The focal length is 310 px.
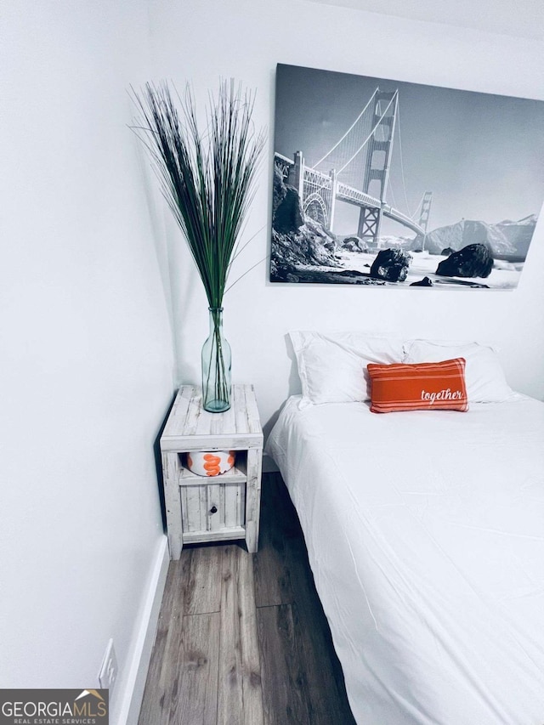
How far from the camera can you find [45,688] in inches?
21.7

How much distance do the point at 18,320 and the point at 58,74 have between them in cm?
49

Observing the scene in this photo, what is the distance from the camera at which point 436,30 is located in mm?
1396

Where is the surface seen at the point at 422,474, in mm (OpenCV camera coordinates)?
(550, 412, 1149)

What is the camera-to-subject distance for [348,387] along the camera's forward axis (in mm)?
1656

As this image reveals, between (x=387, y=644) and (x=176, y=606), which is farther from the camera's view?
(x=176, y=606)

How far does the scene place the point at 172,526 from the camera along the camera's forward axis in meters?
1.40

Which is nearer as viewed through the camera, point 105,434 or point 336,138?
point 105,434

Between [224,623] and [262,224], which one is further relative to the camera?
[262,224]

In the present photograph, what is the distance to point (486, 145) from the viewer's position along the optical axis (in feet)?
5.12

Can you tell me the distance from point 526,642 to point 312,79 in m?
1.98

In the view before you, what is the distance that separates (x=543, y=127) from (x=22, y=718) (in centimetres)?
272

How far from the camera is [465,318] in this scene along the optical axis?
74.9 inches

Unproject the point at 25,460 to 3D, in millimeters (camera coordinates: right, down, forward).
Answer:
(-388, 153, 492)

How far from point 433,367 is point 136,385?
1426 mm

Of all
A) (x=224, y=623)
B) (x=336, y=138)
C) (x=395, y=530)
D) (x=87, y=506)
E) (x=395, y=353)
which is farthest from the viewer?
(x=395, y=353)

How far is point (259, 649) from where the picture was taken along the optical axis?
3.74ft

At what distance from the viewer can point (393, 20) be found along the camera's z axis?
1.36m

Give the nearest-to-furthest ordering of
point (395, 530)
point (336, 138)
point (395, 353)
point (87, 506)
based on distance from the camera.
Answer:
point (87, 506) < point (395, 530) < point (336, 138) < point (395, 353)

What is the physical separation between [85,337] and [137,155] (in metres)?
0.75

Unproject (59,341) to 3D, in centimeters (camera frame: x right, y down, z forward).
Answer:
(-41, -4, 60)

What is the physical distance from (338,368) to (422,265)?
73cm

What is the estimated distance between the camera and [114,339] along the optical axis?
2.85ft
